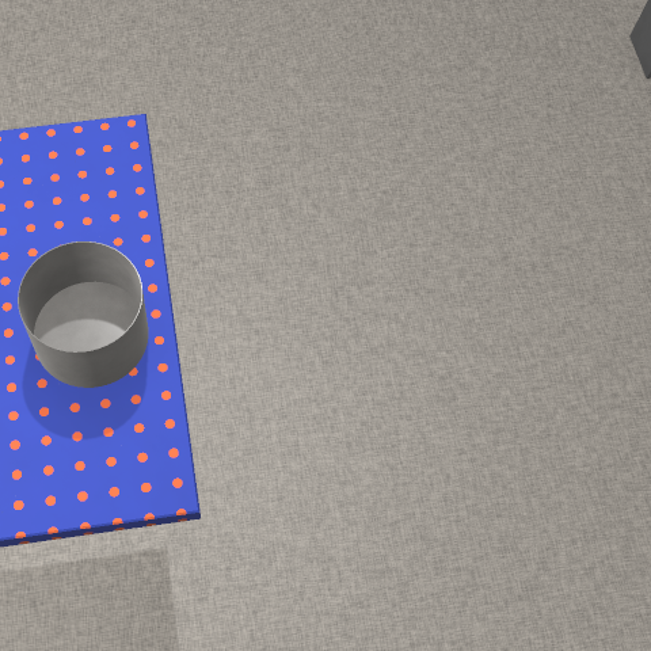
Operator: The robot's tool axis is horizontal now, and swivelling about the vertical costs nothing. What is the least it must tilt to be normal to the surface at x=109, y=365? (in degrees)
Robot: 0
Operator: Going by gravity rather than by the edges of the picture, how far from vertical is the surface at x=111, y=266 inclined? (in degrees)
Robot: 0
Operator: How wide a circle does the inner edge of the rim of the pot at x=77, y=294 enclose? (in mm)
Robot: 127
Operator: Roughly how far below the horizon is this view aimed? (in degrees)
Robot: 64
